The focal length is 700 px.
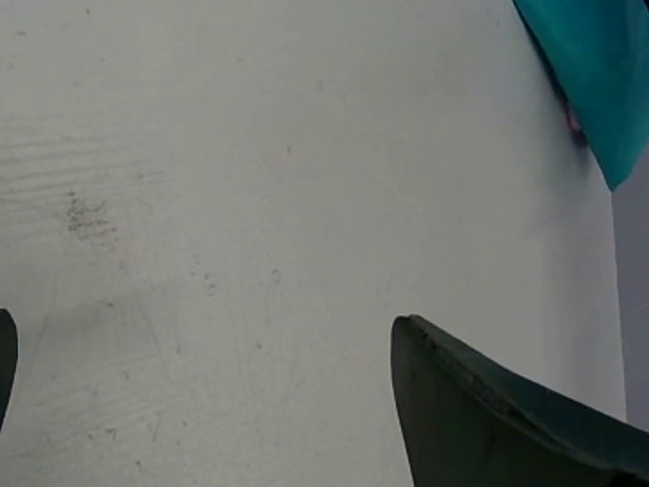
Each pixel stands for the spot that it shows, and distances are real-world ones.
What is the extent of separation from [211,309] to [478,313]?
9.52 inches

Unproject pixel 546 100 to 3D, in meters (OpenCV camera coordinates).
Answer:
(0.169, -0.110, 0.567)

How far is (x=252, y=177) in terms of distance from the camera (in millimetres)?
271

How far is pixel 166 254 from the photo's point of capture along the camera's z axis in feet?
0.76

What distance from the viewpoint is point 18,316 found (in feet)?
0.61

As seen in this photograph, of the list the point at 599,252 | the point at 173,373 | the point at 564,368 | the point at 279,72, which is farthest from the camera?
the point at 599,252

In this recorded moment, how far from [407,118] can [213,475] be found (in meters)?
0.21

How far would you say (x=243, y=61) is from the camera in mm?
269

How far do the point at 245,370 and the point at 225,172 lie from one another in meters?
0.07

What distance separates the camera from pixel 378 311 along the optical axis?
1.142ft

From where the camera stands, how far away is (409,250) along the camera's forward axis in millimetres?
376

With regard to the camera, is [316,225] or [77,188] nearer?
[77,188]

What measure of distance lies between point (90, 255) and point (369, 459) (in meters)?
0.19

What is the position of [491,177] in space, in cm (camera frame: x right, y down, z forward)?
(10.6, -4.3, 47.2)

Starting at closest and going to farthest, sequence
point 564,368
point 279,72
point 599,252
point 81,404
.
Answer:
point 81,404 < point 279,72 < point 564,368 < point 599,252

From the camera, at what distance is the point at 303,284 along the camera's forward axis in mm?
298

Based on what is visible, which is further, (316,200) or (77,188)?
(316,200)

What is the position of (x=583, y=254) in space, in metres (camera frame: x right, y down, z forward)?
(0.221, 0.009, 0.638)

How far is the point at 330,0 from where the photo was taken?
320mm

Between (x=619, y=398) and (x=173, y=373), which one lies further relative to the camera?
(x=619, y=398)

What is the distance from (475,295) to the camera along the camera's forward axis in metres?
0.45

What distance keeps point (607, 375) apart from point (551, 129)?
0.26m

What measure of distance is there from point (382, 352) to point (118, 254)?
171mm
